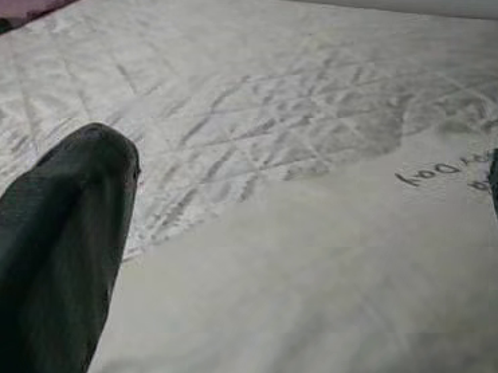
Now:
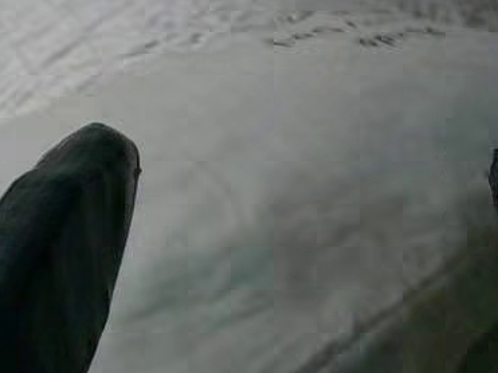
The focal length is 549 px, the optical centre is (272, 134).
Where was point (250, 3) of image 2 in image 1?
[352, 84]
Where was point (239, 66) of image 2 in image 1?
[378, 204]
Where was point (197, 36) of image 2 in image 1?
[308, 118]
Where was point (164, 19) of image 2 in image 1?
[277, 98]
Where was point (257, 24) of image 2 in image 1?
[359, 108]
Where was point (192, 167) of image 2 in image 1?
[358, 303]
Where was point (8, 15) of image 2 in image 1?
[145, 86]
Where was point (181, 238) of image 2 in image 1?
[359, 364]
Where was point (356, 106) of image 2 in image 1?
[475, 254]
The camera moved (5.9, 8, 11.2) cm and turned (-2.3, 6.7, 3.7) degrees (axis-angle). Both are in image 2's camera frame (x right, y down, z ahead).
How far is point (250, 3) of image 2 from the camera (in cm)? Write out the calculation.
Same point in image 1: (352, 84)
Lens distortion: small
With the camera's turn undone = (352, 84) rotated by (2.3, -6.7, -3.7) degrees = (283, 59)
Shift in y = 59 - 3 = 56 px
Pixels from centre = 59 - 134 = -75 px
Depth = (focal length * move down - pixels from centre * move ahead) / shift = (549 * 8 - (-75) * 11.2) / 56 = (4392 - (-840)) / 56 = 5232 / 56 = 93.4 cm
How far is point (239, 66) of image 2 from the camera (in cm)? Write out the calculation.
Same point in image 1: (378, 204)
Lens distortion: small
With the camera's turn undone = (378, 204) rotated by (2.3, -6.7, -3.7) degrees = (316, 176)
Shift in y = 176 - 66 = 110 px
Pixels from centre = 176 - 134 = 42 px
Depth = (focal length * move down - pixels from centre * move ahead) / shift = (549 * 8 - 42 * 11.2) / 110 = (4392 - 470.4) / 110 = 3921.6 / 110 = 35.7 cm
